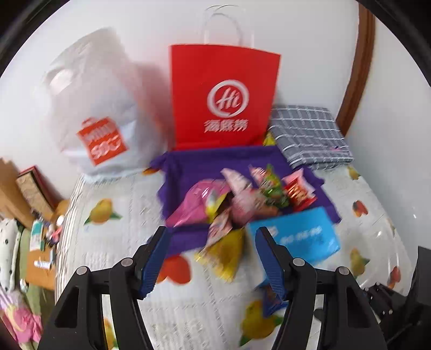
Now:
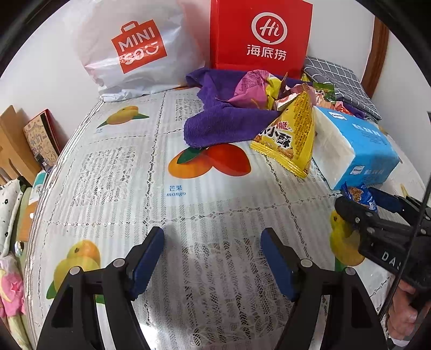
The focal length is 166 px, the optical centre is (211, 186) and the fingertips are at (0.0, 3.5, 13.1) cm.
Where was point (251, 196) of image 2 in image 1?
[188, 298]
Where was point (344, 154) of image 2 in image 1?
[260, 271]
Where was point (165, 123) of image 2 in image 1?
[134, 229]
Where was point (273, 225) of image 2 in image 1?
[200, 317]
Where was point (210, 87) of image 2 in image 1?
[168, 187]
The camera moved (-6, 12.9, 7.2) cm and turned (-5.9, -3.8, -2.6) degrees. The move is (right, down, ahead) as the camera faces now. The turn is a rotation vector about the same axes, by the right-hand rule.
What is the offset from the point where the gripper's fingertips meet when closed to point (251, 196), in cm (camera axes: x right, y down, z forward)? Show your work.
Match in image 1: (188, 298)
Lens distortion: too large to triangulate
Estimated depth ≈ 14.2 cm
Right of the camera = (x - centre x) * depth / focal length = (251 - 211) * 14.2 / 166 = 3.4 cm
Down from the camera = (y - centre y) * depth / focal length = (196 - 186) * 14.2 / 166 = 0.9 cm
Offset = (right, down, depth) - fingertips = (3.4, 0.9, 14.2) - (0.0, 3.5, 13.1) = (3.4, -2.6, 1.1) cm
Between the fingers? no
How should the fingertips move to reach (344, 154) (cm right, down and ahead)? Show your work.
Match in image 1: (260, 271)
Lens distortion: too large to triangulate
Estimated depth ≈ 12.2 cm
Right of the camera ≈ 13.0 cm
Down from the camera ≈ -3.2 cm
Offset = (right, down, depth) - fingertips = (13.0, -3.2, 12.2) - (0.0, 3.5, 13.1) = (13.0, -6.7, -0.9) cm
Between the fingers? no
